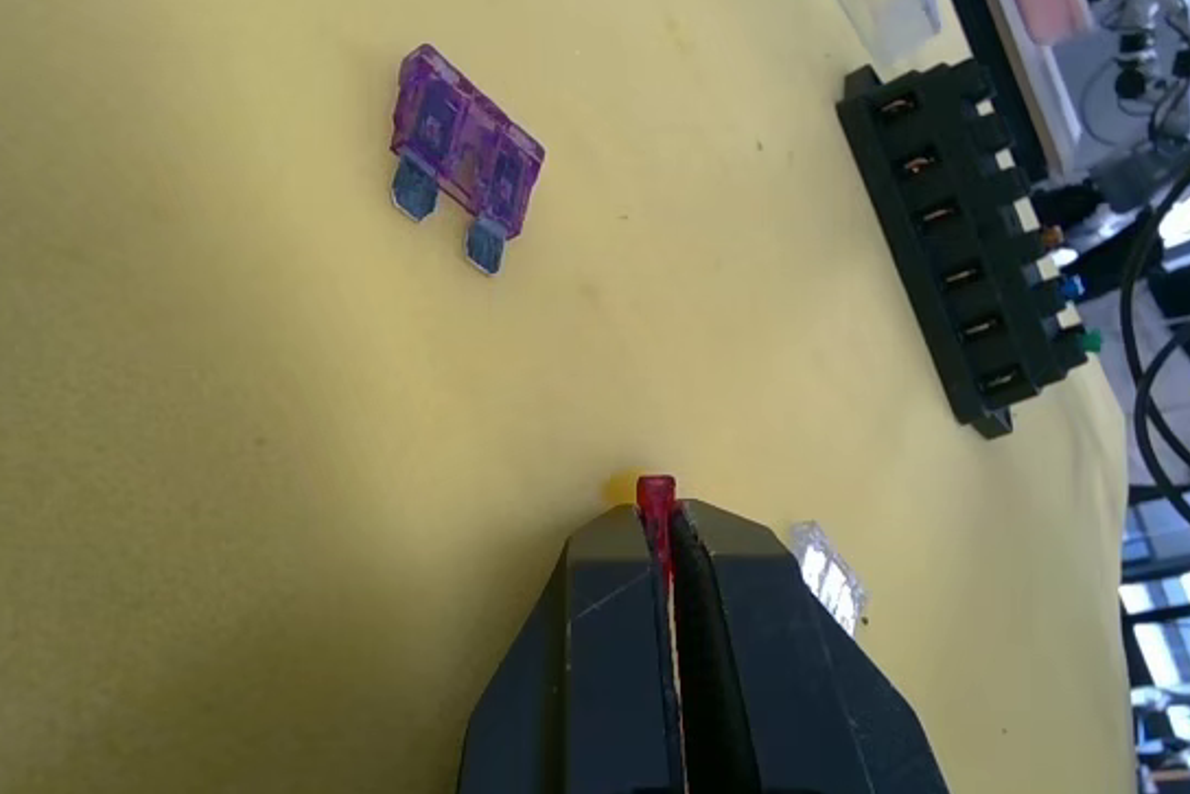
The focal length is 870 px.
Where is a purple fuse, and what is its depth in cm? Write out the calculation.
Pixel: (456, 143)
Opposite edges: (396, 110), (521, 223)
Apparent span = sqrt((521 - 396)^2 + (223 - 110)^2) = 169 px
True span: about 1.9 cm
Depth = focal length * true span / apparent span = 870 * 1.9 / 169 = 9.8 cm
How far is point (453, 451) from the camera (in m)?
0.09
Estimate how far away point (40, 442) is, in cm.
6.3
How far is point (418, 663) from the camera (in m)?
0.08
